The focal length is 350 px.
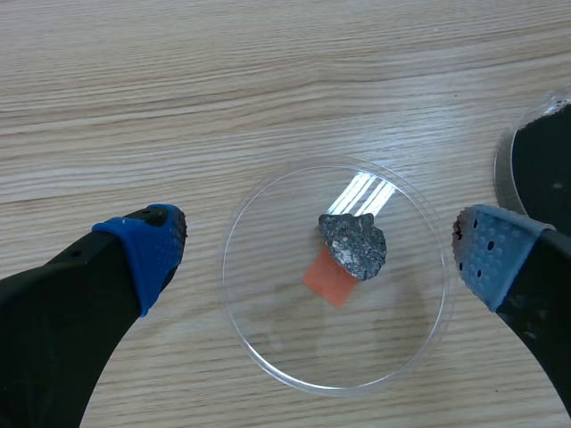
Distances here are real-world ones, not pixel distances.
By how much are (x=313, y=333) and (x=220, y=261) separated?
0.05 meters

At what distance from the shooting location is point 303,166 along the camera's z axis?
16.2cm

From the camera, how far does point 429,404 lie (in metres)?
0.14

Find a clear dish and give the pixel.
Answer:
(268, 358)

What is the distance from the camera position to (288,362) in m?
0.14

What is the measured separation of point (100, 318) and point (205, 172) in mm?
92

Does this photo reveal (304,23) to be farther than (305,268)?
Yes

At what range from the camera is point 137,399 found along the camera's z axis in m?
0.14

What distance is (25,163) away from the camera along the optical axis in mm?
162

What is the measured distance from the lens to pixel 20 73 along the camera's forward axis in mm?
174

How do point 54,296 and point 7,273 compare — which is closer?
point 54,296

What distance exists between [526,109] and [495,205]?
0.06m

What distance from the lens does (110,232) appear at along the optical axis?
0.09 metres

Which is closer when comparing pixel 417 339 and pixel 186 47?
pixel 417 339

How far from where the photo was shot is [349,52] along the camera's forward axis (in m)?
0.18

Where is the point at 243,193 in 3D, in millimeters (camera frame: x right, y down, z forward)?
(-21, -12, 159)

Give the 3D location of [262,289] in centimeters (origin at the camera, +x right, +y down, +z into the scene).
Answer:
(-1.1, 2.9, 14.8)

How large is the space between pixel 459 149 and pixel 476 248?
0.260 feet

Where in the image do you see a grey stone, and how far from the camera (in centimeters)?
(353,247), 13.3 centimeters
